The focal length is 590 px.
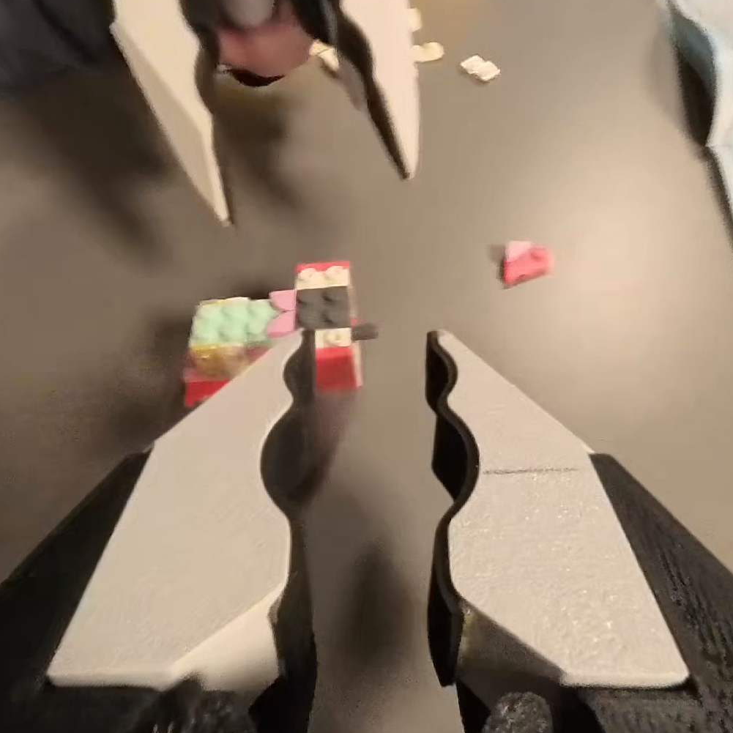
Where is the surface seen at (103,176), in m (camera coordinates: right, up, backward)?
(-0.123, 0.087, -0.279)

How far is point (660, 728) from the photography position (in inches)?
2.25

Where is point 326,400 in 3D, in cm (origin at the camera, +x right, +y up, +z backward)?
(-1.4, -1.2, -20.0)

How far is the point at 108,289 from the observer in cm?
23.9

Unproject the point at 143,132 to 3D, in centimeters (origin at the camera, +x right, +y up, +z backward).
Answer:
(-11.0, 11.4, -29.6)

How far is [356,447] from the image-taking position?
0.19 metres

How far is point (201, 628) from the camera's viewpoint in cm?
6.7

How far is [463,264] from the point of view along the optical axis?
0.23 meters

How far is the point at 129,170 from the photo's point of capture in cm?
28.0

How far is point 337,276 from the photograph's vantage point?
18.1 centimetres

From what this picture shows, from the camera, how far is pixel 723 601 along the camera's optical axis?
0.228ft

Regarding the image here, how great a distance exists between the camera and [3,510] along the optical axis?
0.19m
